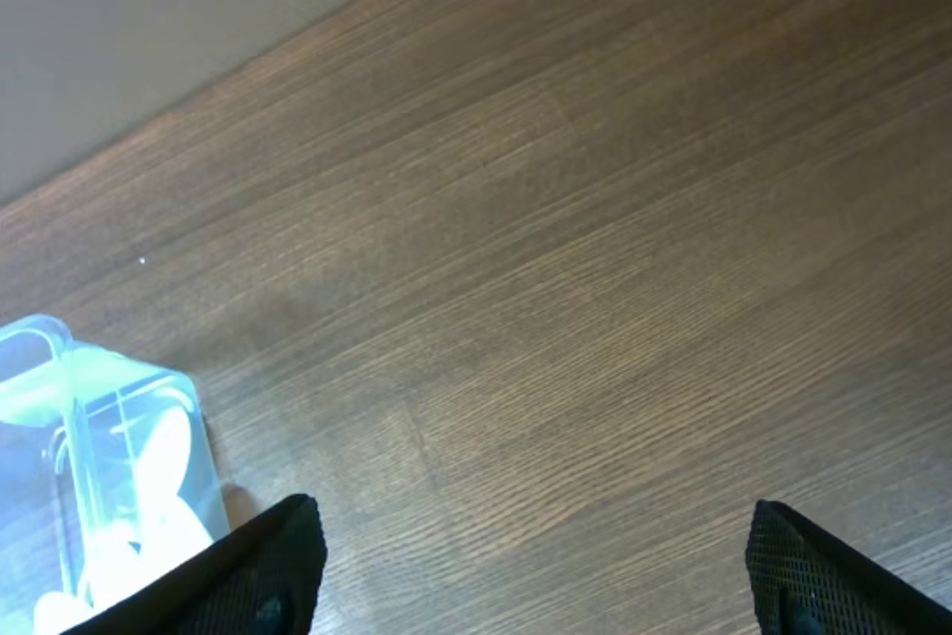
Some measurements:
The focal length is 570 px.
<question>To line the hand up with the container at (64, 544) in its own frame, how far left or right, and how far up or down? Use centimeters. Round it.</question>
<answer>Shift 29 centimeters left and 20 centimeters down.</answer>
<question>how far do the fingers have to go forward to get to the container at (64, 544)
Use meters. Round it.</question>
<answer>About 0.18 meters.</answer>
